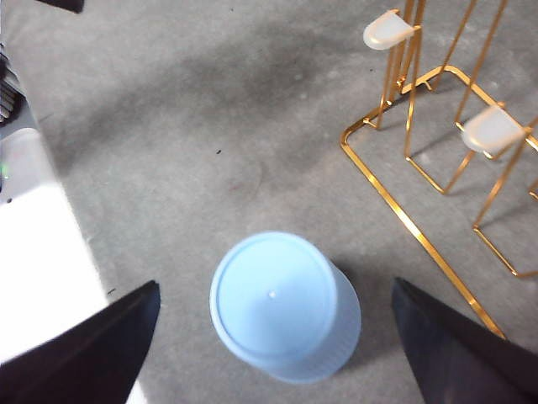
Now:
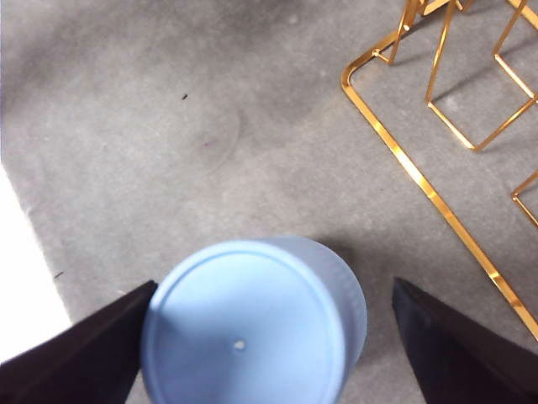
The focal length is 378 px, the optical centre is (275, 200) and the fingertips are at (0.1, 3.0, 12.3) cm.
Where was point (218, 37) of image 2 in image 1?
[246, 108]
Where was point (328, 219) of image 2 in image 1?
[331, 246]
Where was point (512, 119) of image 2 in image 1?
[463, 165]
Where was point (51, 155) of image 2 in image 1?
[110, 195]
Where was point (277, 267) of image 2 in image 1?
[293, 248]
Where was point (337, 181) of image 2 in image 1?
[338, 216]
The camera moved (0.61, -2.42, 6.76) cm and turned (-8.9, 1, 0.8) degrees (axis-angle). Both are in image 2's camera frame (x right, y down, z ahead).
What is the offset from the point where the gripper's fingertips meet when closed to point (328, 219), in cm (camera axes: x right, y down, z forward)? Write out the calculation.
In image 1: (331, 246)
Lens distortion: small
Corrected for the turn = (331, 246) rotated by (8.9, -1, -0.8) degrees = (324, 186)
Shift in y = 186 - 219 = -33 px
Pixels from centre = 186 - 200 = -14 px
Depth = (focal length * move down - pixels from centre * move ahead) / shift = (378 * (-2.42) - (-14) * 6.76) / (-33) = (-914.76 - (-94.64)) / (-33) = -820.12 / (-33) = 24.9 cm
Right of the camera = (x - centre x) * depth / focal length = (328 - 275) * 24.9 / 378 = 3.5 cm
Down from the camera = (y - centre y) * depth / focal length = (219 - 200) * 24.9 / 378 = 1.3 cm
From the fingertips = (right, down, depth) - fingertips = (3.5, 1.3, 24.9) - (0.1, 3.0, 12.3) = (3.4, -1.7, 12.6) cm
If I closed now, would that point be between the fingertips? no
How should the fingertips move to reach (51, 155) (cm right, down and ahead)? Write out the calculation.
In image 1: (110, 195)
Lens distortion: small
Corrected for the turn = (110, 195) rotated by (8.9, -1, -0.8) degrees = (99, 138)
Shift in x = 99 - 51 = 48 px
Pixels from centre = 99 - 275 = -176 px
Depth = (focal length * move right - pixels from centre * move ahead) / shift = (378 * 0.61 - (-176) * 6.76) / 48 = (230.58 - (-1189.76)) / 48 = 1420.34 / 48 = 29.6 cm
Right of the camera = (x - centre x) * depth / focal length = (51 - 275) * 29.6 / 378 = -17.5 cm
Down from the camera = (y - centre y) * depth / focal length = (155 - 200) * 29.6 / 378 = -3.5 cm
From the fingertips = (right, down, depth) - fingertips = (-17.5, -3.5, 29.6) - (0.1, 3.0, 12.3) = (-17.6, -6.5, 17.3) cm
If I closed now, would that point be between the fingertips? no
